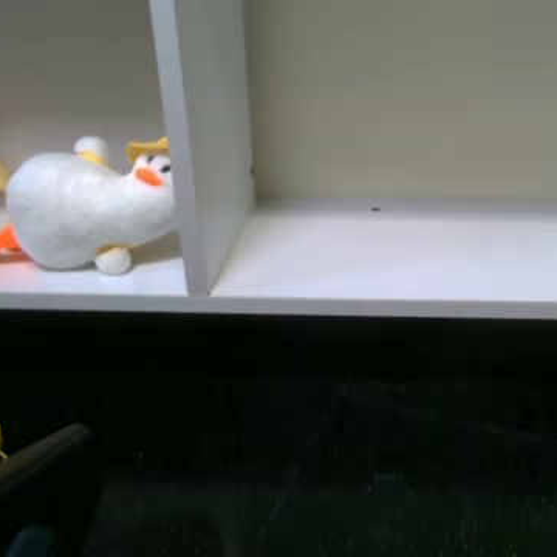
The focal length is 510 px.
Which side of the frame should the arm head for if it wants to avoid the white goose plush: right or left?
Right
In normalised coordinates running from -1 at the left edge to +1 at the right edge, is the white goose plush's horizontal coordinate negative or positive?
Negative
